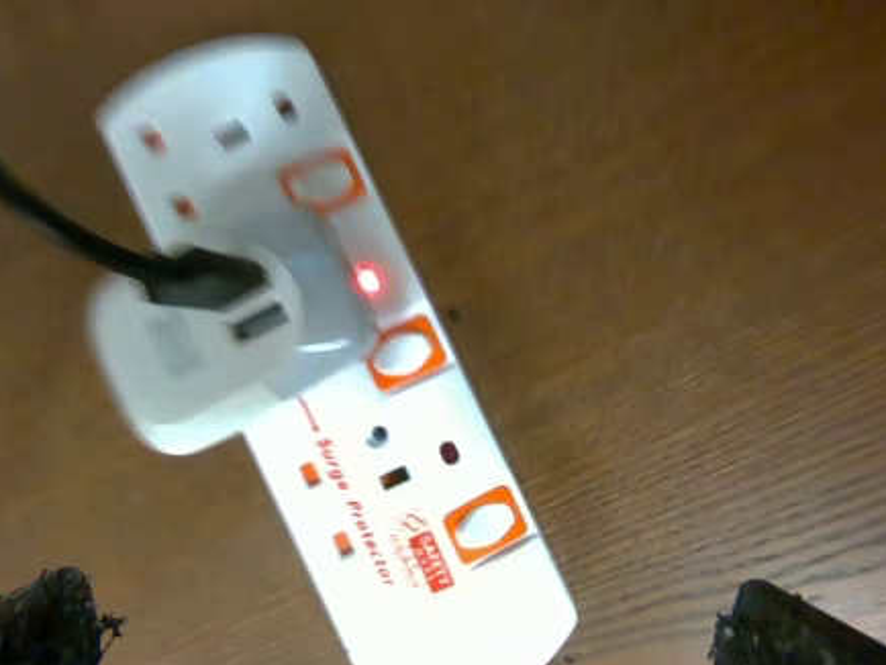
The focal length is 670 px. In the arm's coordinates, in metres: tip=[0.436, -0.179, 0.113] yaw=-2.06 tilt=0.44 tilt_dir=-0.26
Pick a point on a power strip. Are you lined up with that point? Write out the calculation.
Power strip: at (388, 476)
Where the gripper would land: (451, 490)
Error right in the picture ≈ -0.018 m
Error up in the picture ≈ 0.003 m
Picture right, in the arm's axes = (cos(yaw), sin(yaw)) = (cos(-2.06), sin(-2.06)) = (-0.470, -0.883)
Picture up, in the arm's axes = (-sin(yaw), cos(yaw)) = (0.883, -0.470)
Move = error right × picture right + error up × picture up = -0.018 × (-0.470, -0.883) + 0.003 × (0.883, -0.470) = (0.011, 0.014) m
New position = tip + move = (0.436, -0.179) + (0.011, 0.014) = (0.447, -0.165) m
Distance to move = √(0.011² + 0.014²) = 0.018 m
Lined up (within 0.02 m)? 0.018 < 0.02, so yes
